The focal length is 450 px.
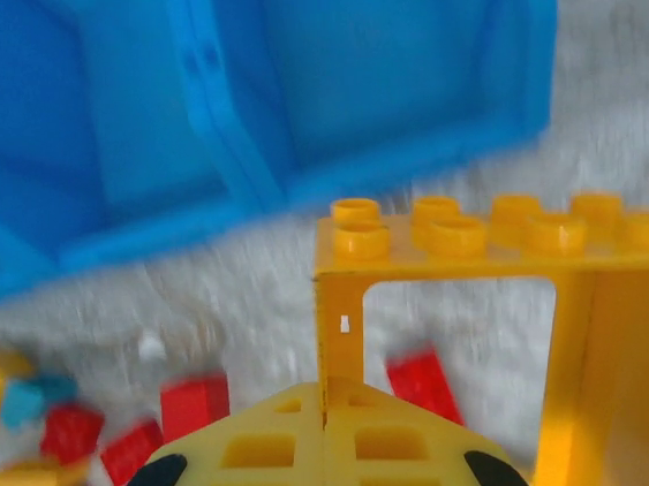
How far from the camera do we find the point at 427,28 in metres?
0.296

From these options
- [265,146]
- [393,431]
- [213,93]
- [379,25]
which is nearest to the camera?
[393,431]

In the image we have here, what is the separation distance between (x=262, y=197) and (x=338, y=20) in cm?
15.3

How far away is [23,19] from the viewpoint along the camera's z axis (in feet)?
0.988

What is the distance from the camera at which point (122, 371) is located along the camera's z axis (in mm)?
322

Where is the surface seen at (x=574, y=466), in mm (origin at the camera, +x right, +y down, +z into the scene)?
(64, 57, 116)

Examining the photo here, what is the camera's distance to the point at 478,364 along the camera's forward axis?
271 millimetres

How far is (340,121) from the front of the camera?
302 mm

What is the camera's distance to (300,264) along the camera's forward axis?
30.1 centimetres

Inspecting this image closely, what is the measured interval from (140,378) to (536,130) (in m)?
0.298

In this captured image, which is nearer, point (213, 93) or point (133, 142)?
point (213, 93)

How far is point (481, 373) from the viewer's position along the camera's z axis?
270 mm

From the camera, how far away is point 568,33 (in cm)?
28.0

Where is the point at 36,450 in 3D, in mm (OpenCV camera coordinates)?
(-213, 154, 330)

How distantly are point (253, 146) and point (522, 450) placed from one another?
228mm

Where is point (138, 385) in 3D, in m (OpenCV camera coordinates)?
(-0.132, 0.101, 0.318)

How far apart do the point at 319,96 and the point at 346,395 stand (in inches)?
10.19

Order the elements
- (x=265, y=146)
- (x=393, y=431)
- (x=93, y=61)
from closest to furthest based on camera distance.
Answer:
(x=393, y=431) < (x=265, y=146) < (x=93, y=61)

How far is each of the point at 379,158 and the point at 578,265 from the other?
0.176 metres

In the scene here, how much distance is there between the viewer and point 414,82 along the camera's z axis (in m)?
0.294

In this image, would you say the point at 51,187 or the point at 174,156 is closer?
the point at 51,187

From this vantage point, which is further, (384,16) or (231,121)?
(384,16)

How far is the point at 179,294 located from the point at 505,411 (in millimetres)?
225
